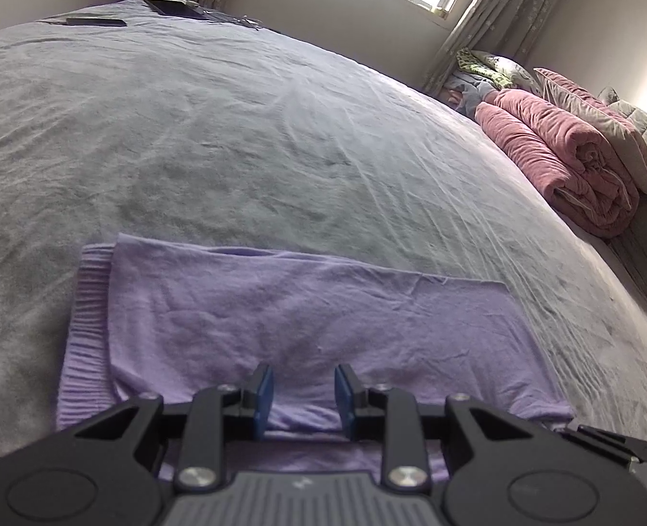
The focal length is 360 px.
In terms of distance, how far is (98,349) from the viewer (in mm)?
131

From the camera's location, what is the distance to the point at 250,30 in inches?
41.38

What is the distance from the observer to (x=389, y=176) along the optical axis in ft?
1.474

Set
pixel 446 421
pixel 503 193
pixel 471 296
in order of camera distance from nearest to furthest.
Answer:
pixel 446 421
pixel 471 296
pixel 503 193

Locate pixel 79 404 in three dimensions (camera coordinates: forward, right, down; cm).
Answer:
(10.7, -9.3, 5.3)

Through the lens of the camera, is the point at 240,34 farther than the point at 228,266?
Yes

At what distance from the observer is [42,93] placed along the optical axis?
283 millimetres

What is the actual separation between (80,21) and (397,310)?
97.1cm

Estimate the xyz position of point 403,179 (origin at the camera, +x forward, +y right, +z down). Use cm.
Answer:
(46.3, 10.6, -11.1)

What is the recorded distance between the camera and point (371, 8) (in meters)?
1.962

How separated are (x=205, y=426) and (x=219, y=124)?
1.170 ft

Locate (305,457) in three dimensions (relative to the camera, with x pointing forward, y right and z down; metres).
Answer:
(0.145, -0.007, 0.087)

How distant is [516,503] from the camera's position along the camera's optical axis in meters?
0.048

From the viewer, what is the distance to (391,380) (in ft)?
0.659

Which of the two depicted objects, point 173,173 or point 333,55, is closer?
point 173,173

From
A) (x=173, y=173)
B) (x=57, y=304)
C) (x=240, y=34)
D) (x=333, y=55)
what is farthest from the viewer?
(x=333, y=55)

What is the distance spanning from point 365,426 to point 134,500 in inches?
2.59

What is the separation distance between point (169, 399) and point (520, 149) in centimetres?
130.6

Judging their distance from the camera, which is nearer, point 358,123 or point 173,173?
point 173,173

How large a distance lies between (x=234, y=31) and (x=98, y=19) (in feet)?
1.406

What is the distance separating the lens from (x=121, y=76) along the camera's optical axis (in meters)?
0.381

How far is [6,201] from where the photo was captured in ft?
0.563

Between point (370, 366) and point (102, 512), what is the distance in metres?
0.173
